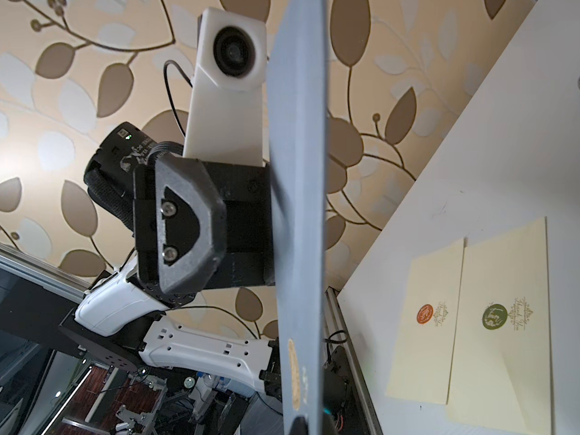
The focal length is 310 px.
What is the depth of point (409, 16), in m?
0.608
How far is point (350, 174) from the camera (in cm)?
71.5
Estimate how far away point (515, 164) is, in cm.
42.9
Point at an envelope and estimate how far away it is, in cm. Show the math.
Location: (501, 361)
Endpoints: (496, 237), (499, 429)
Apparent size = √((499 − 496)² + (429 − 237)²) = 192 px
Real size ≈ 21.4 cm
Depth = focal length × real size / apparent size = 310 × 21.4 / 192 = 34.6 cm
